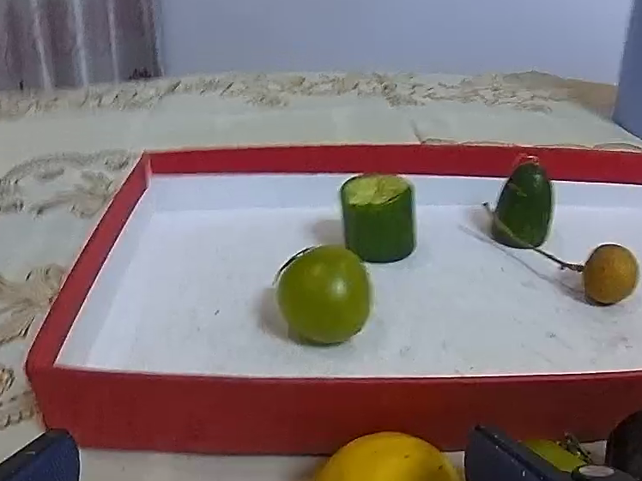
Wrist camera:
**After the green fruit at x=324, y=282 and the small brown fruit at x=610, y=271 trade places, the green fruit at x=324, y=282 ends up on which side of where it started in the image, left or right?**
right

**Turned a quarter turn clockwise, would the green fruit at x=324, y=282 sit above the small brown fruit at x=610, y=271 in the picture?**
yes

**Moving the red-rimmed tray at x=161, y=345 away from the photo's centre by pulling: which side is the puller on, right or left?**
left

